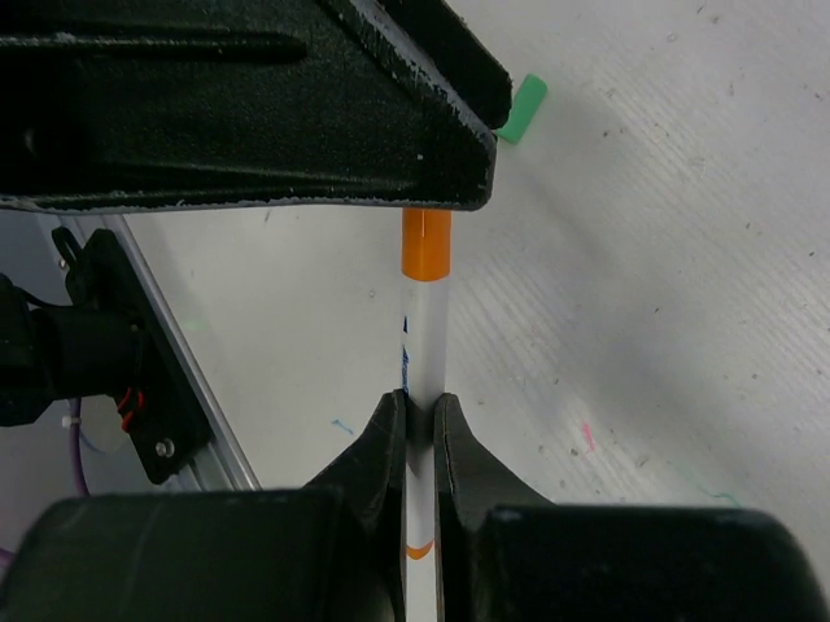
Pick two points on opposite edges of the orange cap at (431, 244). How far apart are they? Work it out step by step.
Actual size ≈ 1.2 cm
Edge pixels: (402, 244), (450, 244)
Apparent size = 450 − 402 = 48 px
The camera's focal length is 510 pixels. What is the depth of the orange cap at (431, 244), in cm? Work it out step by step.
Depth = focal length × actual size ÷ apparent size = 510 × 1.2 ÷ 48 = 12.8 cm
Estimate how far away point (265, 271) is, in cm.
32.6
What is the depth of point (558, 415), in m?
0.236
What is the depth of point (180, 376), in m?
0.356
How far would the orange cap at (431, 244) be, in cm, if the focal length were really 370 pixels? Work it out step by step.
Depth = focal length × actual size ÷ apparent size = 370 × 1.2 ÷ 48 = 9.2 cm
